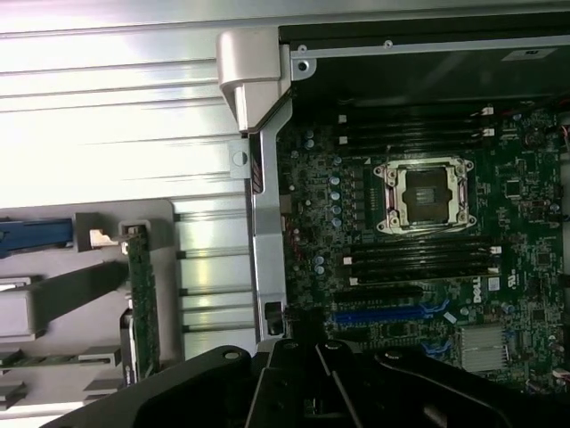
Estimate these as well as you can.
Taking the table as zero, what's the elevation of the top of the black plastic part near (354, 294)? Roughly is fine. around 2 cm
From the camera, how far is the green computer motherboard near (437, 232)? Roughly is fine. around 35 cm
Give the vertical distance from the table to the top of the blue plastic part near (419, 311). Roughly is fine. around 3 cm
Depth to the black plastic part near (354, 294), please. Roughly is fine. around 35 cm
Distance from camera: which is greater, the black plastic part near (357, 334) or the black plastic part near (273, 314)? the black plastic part near (357, 334)
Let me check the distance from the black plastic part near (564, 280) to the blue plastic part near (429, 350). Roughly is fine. around 16 cm
